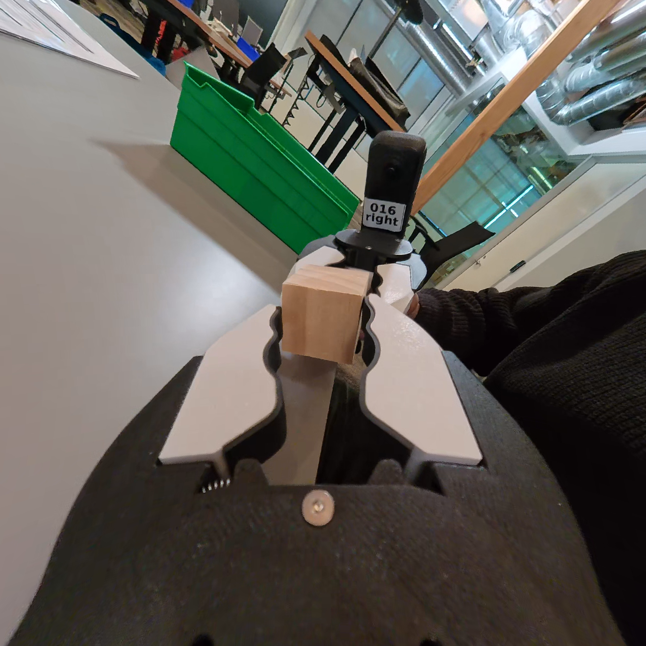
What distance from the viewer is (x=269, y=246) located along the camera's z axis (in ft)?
1.31

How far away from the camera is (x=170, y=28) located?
7.691ft

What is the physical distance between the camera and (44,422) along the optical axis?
126 mm

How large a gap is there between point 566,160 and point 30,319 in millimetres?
5146

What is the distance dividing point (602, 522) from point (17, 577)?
0.993 ft

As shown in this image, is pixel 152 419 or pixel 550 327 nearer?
pixel 152 419

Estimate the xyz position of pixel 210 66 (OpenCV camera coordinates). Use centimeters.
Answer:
(-102.3, -233.5, 246.4)

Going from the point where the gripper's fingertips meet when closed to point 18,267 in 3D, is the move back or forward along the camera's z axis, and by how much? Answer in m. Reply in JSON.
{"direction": "forward", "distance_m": 0.018}

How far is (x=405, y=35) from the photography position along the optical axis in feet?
15.96

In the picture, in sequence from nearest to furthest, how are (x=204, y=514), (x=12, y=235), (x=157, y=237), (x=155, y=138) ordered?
1. (x=204, y=514)
2. (x=12, y=235)
3. (x=157, y=237)
4. (x=155, y=138)

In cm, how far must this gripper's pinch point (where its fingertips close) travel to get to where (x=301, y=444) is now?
12.5

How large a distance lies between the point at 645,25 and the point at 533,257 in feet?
5.21

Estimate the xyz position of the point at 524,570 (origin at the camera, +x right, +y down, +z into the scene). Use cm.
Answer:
(3.1, 3.8, 4.2)

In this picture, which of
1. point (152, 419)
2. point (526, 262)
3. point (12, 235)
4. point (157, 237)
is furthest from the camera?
point (526, 262)

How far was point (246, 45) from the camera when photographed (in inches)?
133.38

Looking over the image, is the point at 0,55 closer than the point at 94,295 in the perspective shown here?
No

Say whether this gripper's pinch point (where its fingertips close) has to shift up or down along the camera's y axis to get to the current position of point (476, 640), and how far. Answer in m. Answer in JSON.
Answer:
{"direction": "down", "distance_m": 0.053}

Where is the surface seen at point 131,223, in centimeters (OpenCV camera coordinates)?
(-17.5, -9.1, 24.7)

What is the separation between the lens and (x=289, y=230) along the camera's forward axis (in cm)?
42.5

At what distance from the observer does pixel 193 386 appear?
0.264ft

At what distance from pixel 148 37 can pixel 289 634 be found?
361.8 centimetres

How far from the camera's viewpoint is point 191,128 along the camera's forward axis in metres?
0.38

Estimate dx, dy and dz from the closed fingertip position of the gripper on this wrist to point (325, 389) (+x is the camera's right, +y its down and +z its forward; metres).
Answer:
(0.003, 0.076, 0.127)

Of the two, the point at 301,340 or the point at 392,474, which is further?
the point at 301,340

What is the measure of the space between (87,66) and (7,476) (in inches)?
22.39

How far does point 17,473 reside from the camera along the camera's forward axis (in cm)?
11.2

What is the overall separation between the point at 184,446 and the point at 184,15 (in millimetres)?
3233
